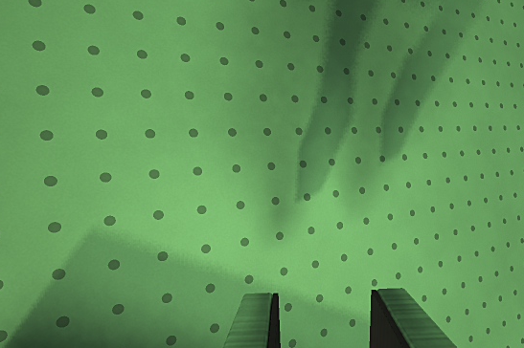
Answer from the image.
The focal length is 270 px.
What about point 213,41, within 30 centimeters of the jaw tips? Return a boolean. True
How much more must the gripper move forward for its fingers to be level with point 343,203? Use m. 0.065 meters
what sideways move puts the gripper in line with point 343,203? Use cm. 1.8 centimeters to the right
